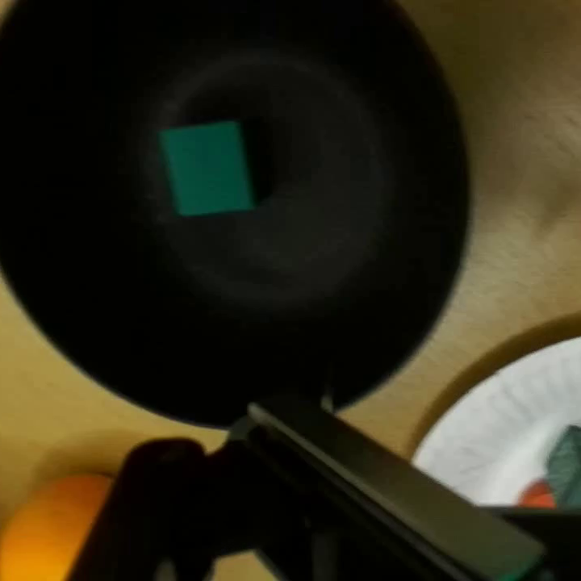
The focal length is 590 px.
(1) Is the white paper plate at [485, 449] located up or down from the green block at [209, 174], as seen in the picture? Answer in JSON.
Solution: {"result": "down"}
(2) Based on the image, is the green block at [209, 174] more than 2.8 in across? Answer in JSON.
Solution: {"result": false}
(3) Toward the green block at [209, 174]: must the white paper plate at [485, 449] shift left or right in the frame? Answer in JSON.
Solution: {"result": "left"}
